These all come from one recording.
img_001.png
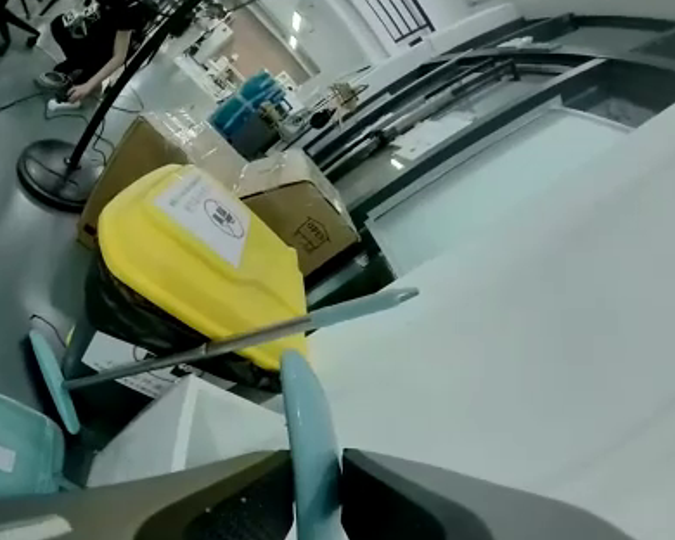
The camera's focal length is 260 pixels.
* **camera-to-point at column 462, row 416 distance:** 236 millimeters
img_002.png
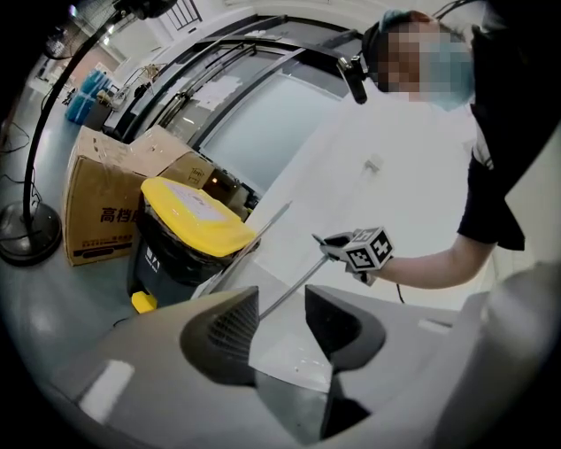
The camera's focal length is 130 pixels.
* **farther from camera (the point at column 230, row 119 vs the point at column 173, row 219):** the point at column 230, row 119
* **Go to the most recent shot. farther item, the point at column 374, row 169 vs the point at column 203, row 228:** the point at column 374, row 169
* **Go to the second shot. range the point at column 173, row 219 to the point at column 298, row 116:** 1184 millimeters
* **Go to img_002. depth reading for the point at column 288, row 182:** 612 millimeters
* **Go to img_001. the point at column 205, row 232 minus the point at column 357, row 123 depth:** -2032 millimeters
